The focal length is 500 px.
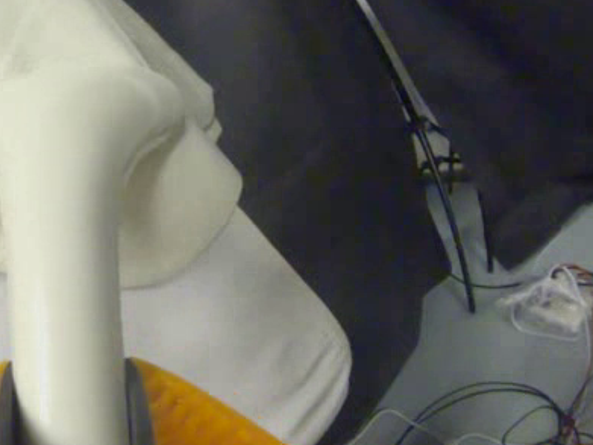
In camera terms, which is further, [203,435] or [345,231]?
[345,231]

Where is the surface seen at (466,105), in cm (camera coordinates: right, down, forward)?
(36.7, -24.3, 95.8)

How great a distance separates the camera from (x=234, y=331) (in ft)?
0.89

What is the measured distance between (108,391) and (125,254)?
0.420ft

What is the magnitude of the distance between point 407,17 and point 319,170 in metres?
0.41

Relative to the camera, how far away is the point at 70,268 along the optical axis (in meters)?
0.13

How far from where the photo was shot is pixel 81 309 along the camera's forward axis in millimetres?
126

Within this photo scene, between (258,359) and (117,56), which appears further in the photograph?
(258,359)

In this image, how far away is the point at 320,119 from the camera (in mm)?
754

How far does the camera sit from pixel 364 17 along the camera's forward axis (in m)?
0.87

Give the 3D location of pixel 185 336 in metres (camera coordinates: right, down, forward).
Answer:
(-0.055, 0.070, 0.257)

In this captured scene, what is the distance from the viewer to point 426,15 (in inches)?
34.18

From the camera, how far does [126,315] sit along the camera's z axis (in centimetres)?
24.2

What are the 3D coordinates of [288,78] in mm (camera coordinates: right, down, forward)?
(-2, -234, 700)

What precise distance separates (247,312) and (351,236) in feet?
2.02

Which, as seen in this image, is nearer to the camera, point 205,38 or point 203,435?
point 203,435

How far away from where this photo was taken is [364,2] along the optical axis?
893 millimetres

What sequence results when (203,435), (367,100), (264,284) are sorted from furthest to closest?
(367,100)
(264,284)
(203,435)

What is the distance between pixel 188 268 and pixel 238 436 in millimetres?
156

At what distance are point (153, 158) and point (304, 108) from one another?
51.7 cm

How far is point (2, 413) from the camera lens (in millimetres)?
101

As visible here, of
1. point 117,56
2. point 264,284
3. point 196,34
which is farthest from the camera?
point 196,34

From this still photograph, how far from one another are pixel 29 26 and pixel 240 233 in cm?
17.2
